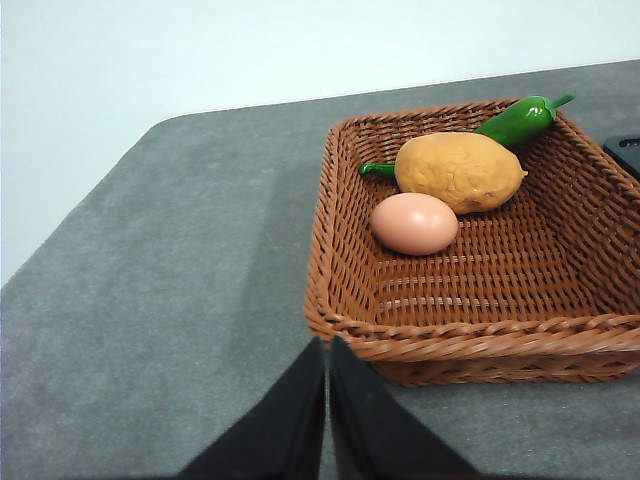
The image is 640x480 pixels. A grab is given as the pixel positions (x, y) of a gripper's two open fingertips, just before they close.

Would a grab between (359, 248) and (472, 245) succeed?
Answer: No

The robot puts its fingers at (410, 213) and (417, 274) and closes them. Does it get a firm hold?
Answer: Yes

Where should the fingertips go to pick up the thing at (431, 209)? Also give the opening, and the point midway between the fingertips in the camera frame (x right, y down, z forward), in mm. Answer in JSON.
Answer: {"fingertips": [[368, 229], [464, 246]], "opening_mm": 71, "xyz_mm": [62, -2, 324]}

